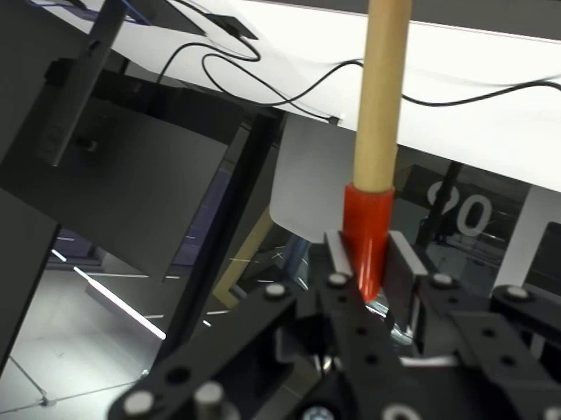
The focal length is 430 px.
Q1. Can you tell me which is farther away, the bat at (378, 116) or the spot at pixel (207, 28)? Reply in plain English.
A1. Of the bat at (378, 116) and the spot at pixel (207, 28), the one sitting further away is the spot at pixel (207, 28).

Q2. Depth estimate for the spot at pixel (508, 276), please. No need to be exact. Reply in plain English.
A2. In this image, the depth of the spot at pixel (508, 276) is roughly 1347 mm.

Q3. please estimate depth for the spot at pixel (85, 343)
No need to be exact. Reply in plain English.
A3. Seen from the camera, the spot at pixel (85, 343) lies at a depth of 4510 mm.

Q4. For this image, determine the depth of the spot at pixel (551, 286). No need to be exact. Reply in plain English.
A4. The z-distance from the camera to the spot at pixel (551, 286) is 486 mm.

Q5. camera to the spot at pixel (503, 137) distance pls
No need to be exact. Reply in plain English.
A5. The distance from the camera to the spot at pixel (503, 137) comes out to 773 mm.

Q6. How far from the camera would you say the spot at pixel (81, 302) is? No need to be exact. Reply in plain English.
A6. The range from the camera to the spot at pixel (81, 302) is 4720 mm.

